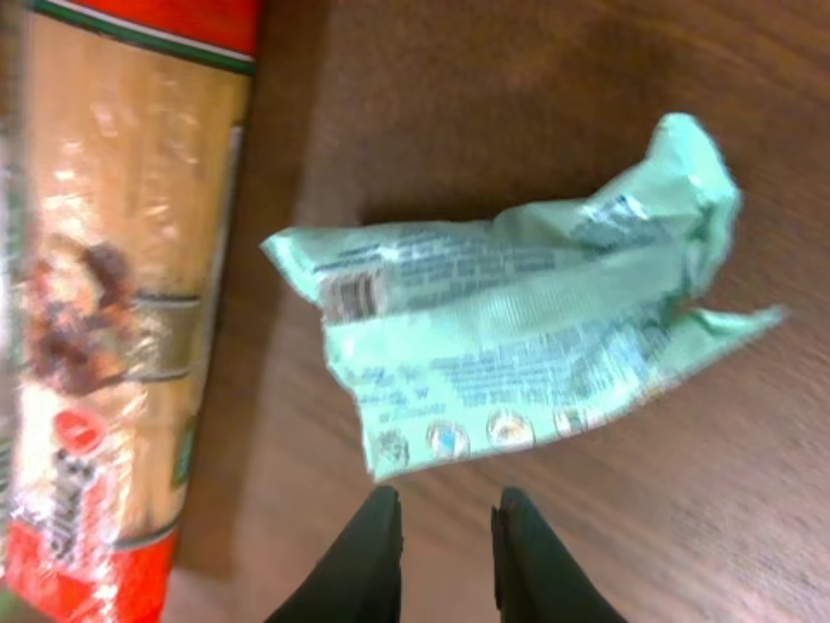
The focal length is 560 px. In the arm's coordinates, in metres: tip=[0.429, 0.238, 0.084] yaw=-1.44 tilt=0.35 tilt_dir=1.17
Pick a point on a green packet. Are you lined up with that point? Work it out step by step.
Green packet: at (512, 326)
Going straight down, the gripper lands at: (507, 395)
Offset right in the image ~ 0.001 m
Offset up in the image ~ 0.019 m
Image right, in the arm's axes = (cos(yaw), sin(yaw)) = (cos(-1.44), sin(-1.44)) = (0.130, -0.991)
Image up, in the arm's axes = (-sin(yaw), cos(yaw)) = (0.991, 0.130)
Move = offset right * image right + offset up * image up = 0.001 * (0.130, -0.991) + 0.019 * (0.991, 0.130) = (0.019, 0.001) m
Target = tip + move = (0.429, 0.238) + (0.019, 0.001) = (0.448, 0.239) m
Length of the move = sqrt(0.019**2 + 0.001**2) = 0.019 m
Lined up (within 0.02 m)? 0.019 < 0.02, so yes
